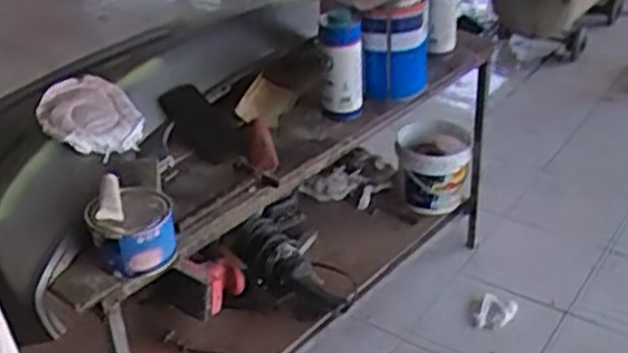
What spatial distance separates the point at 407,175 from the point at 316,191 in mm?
255

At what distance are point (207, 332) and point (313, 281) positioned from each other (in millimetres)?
276

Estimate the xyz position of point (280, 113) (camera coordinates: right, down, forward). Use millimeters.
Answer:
(-68, -127, 1589)

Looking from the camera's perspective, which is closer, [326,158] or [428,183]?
[326,158]

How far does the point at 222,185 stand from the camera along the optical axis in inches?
55.56

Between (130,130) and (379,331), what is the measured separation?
86.3cm

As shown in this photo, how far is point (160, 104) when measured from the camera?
1.495 meters

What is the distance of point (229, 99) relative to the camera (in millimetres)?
1617

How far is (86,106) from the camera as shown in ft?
4.506

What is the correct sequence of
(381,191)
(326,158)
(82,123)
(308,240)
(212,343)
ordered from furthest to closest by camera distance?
(381,191)
(308,240)
(212,343)
(326,158)
(82,123)

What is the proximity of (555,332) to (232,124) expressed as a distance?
102.0 centimetres

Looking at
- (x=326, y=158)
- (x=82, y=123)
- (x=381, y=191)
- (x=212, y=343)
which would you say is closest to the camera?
(x=82, y=123)

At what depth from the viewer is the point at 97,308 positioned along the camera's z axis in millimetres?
1227

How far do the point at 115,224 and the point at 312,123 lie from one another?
1.916ft

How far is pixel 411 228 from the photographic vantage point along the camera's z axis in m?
2.125

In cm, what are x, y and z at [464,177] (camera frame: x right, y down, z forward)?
(40.7, 0.1, 211.1)

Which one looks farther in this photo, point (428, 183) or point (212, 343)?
point (428, 183)

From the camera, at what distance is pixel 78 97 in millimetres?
1382

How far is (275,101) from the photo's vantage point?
160.4 cm

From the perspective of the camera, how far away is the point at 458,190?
211.4 centimetres

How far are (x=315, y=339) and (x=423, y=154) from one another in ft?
1.938

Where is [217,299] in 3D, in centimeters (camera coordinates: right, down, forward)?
(-21.4, 27.2, 173.2)

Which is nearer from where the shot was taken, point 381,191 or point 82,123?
point 82,123
